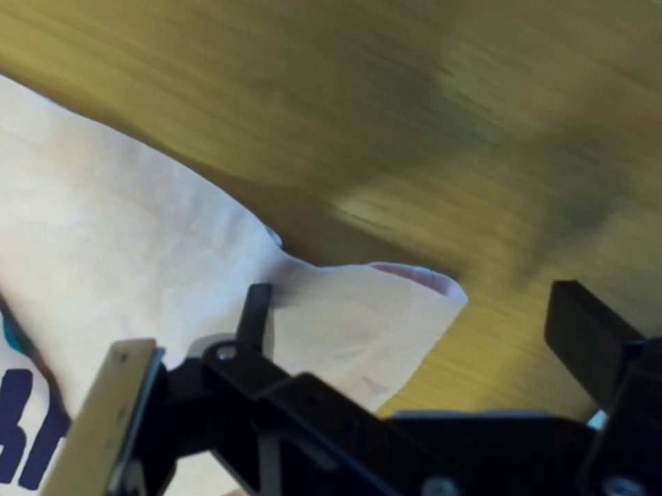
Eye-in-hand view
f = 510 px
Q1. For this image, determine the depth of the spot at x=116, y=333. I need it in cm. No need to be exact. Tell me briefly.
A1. Approximately 19 centimeters.

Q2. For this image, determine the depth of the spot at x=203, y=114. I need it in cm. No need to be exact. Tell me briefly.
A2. Approximately 16 centimeters.

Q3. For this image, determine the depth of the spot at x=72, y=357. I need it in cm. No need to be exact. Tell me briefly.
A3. Approximately 20 centimeters.

